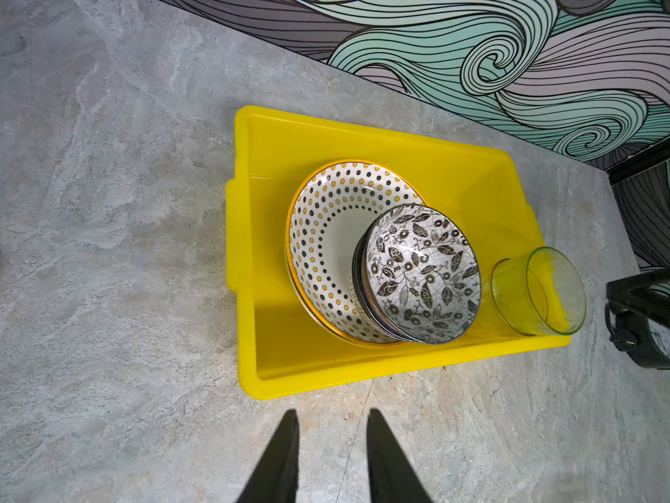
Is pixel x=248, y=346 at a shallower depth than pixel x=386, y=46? Yes
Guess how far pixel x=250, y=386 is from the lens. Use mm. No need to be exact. Approx. 196 mm
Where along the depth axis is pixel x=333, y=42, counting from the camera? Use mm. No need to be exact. Approx. 473 mm
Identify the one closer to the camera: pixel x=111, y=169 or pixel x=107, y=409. Pixel x=107, y=409
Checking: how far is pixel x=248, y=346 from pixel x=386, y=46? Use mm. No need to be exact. Approx. 495 mm
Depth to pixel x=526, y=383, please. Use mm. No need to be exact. Approx. 402 mm
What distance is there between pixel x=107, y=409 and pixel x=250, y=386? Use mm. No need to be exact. Approx. 149 mm
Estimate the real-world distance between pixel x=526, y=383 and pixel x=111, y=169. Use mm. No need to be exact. Approx. 585 mm
